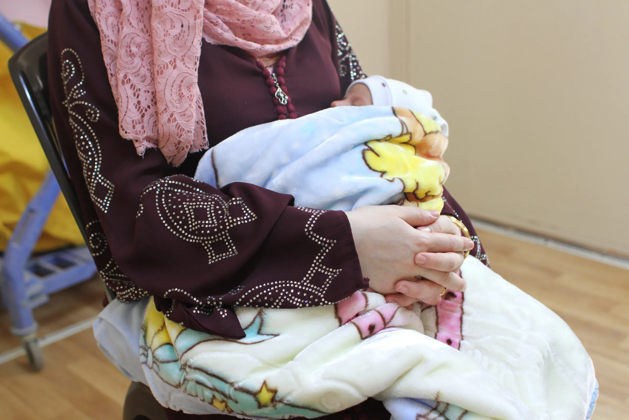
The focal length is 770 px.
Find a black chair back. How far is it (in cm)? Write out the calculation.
Location: (41, 117)
Opposite edges: (24, 46), (109, 299)
Size in the image = sqrt((109 - 24)**2 + (299 - 46)**2) = 267 px
True size ~ 34.6 cm
Distance from the camera = focal length * true size / size in the image = 770 * 34.6 / 267 = 99.8 cm
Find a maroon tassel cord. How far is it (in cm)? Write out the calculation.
Location: (278, 89)
Opposite edges: (258, 60), (287, 117)
Size in the image = sqrt((287 - 258)**2 + (117 - 60)**2) = 64 px
True size ~ 9.1 cm
Distance from the camera = focal length * true size / size in the image = 770 * 9.1 / 64 = 109.5 cm
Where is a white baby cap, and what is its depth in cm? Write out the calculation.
Location: (402, 97)
Opposite edges: (354, 80), (446, 123)
Size in the image = sqrt((446 - 354)**2 + (123 - 80)**2) = 102 px
True size ~ 14.9 cm
Distance from the camera = focal length * true size / size in the image = 770 * 14.9 / 102 = 112.5 cm
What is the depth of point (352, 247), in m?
0.943
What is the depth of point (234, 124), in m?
1.056
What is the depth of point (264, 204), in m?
0.944
